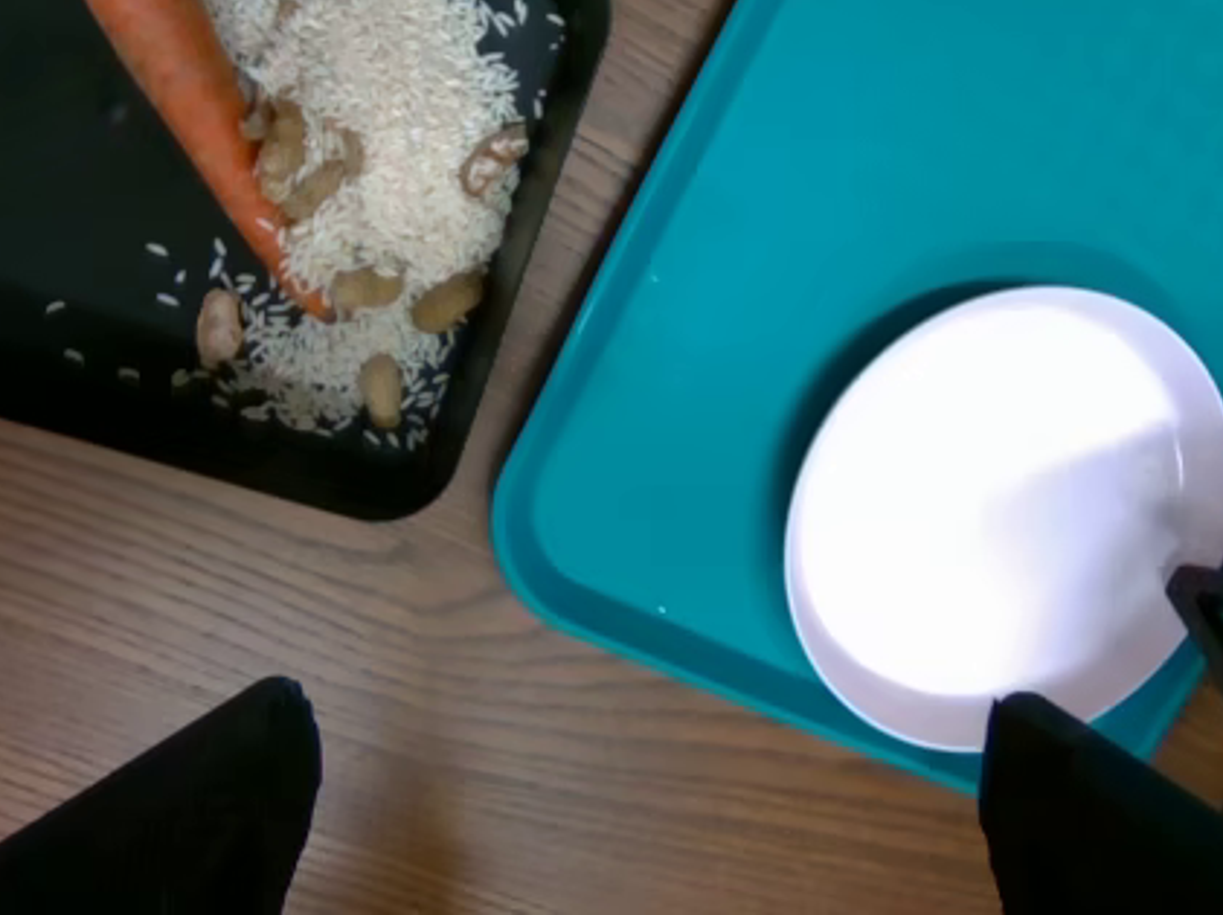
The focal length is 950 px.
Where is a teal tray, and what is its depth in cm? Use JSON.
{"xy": [1177, 88], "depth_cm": 34.8}
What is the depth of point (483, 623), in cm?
35.1
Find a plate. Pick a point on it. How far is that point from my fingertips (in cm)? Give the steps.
Where the fingertips would meet: at (643, 728), depth ≈ 9.5 cm
Plate: at (1015, 489), depth ≈ 36.8 cm
Forward = object depth - fingertip depth = 36.8 - 9.5 = 27.3 cm
Right of the fingertips ≈ 14.2 cm
Down from the fingertips ≈ 0.4 cm
Distance = sqrt(forward^2 + right^2 + down^2) = sqrt(27.3^2 + 14.2^2 + 0.4^2) = 30.8 cm
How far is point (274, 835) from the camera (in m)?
0.087
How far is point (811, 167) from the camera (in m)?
0.331
